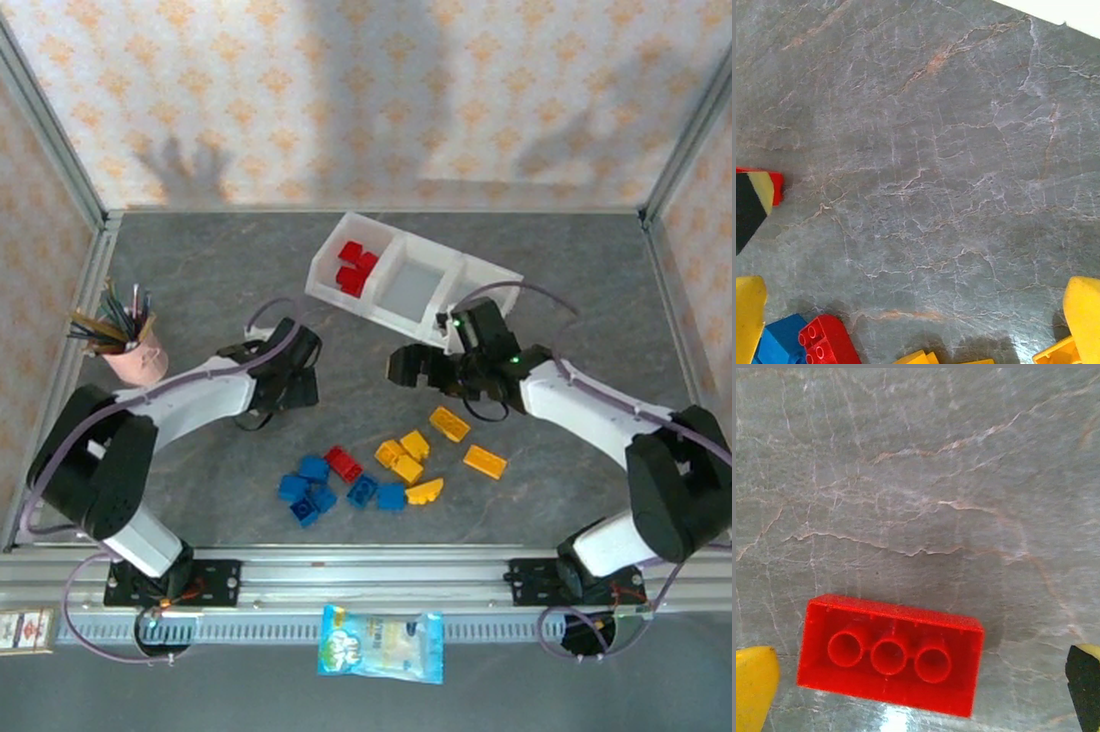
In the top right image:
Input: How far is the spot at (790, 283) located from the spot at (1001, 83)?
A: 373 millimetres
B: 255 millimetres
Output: B
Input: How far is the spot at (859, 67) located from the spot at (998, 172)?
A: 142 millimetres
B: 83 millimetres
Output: A
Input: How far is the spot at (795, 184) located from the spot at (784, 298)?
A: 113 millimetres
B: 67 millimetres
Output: A
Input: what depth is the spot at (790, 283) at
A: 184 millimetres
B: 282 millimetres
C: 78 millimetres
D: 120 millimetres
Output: B
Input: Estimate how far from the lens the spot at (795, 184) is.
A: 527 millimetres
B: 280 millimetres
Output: B
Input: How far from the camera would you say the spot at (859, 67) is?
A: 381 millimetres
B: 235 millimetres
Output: B
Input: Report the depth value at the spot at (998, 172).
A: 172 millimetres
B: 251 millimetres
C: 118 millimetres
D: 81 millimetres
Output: A
